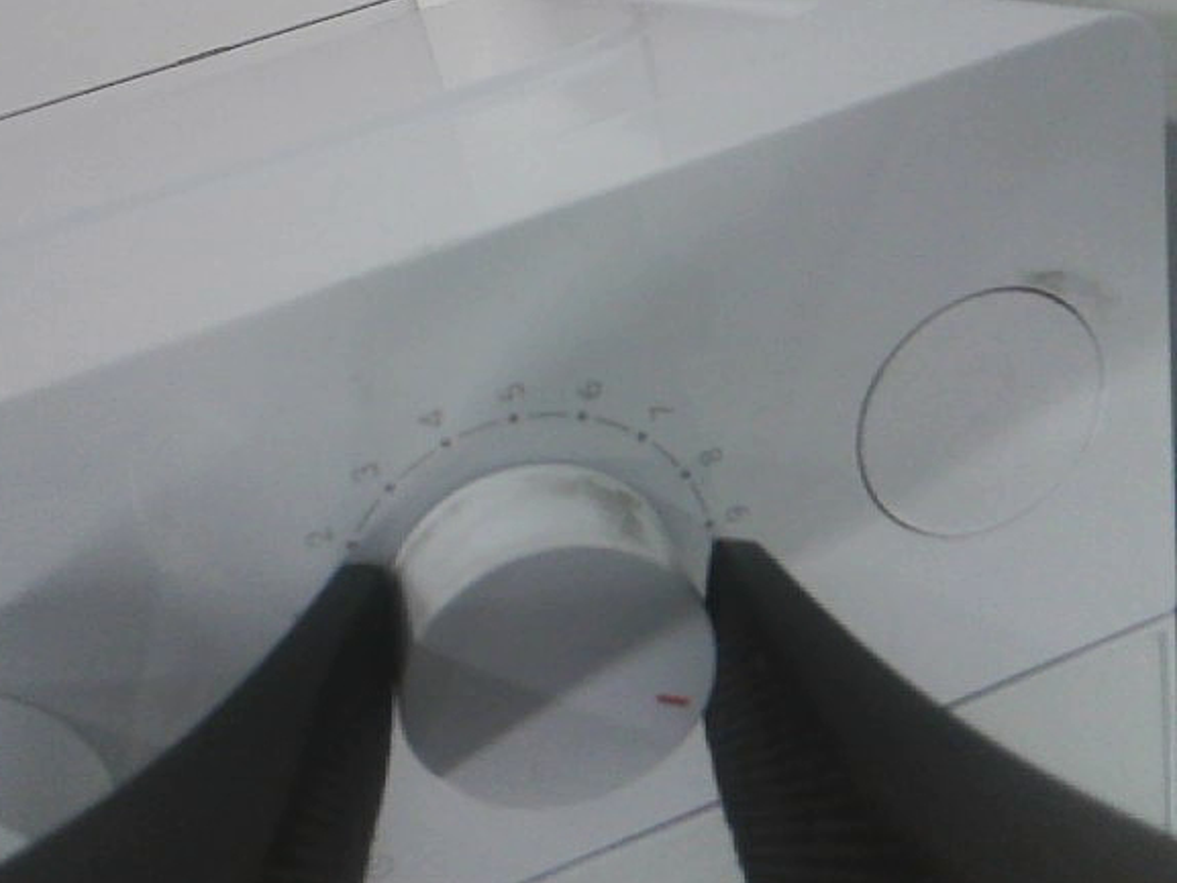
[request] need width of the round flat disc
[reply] About 35 millimeters.
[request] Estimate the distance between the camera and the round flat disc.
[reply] I'd estimate 133 millimeters.
